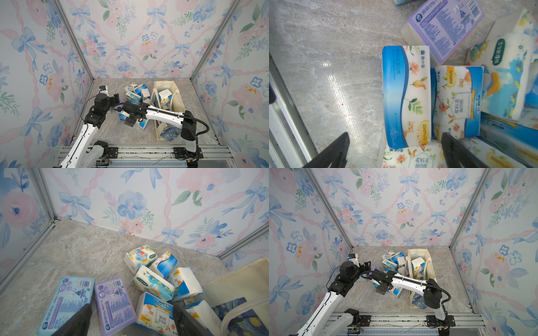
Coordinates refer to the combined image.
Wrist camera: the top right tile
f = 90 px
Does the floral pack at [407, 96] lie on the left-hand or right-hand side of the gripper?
Relative to the end effector, the floral pack at [407, 96] falls on the right.
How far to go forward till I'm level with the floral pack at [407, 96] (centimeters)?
The gripper's remaining advance to be level with the floral pack at [407, 96] is 4.8 cm.
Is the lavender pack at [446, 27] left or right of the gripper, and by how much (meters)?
The TCP must translate sideways to align with the lavender pack at [446, 27], by 0.090 m to the right.
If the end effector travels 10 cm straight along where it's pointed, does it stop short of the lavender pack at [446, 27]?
Yes
